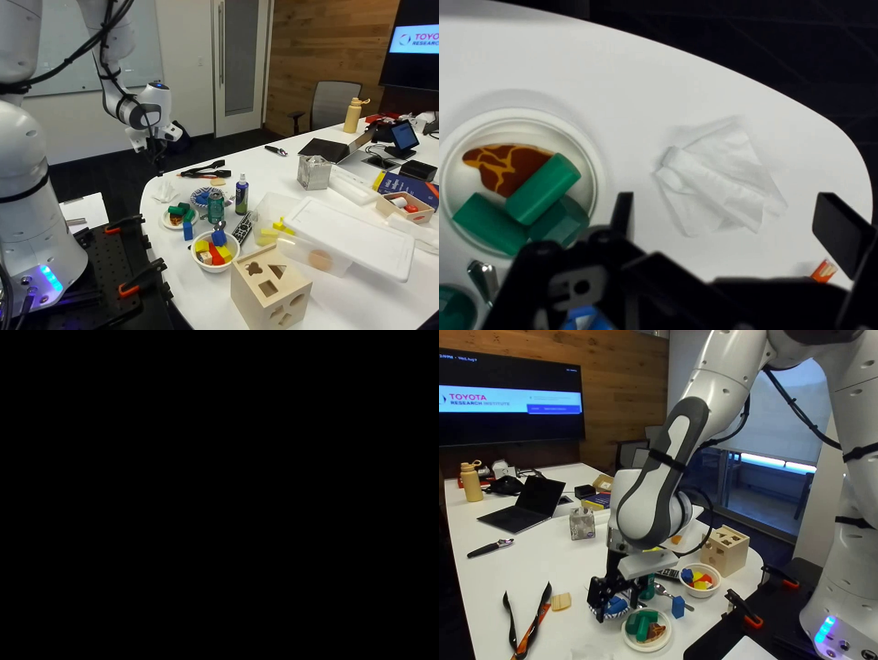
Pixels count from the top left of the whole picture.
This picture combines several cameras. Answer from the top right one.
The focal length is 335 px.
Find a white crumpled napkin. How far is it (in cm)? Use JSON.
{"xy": [717, 179], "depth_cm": 31.8}
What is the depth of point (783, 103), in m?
0.350
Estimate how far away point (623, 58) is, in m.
0.303
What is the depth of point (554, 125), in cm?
29.0
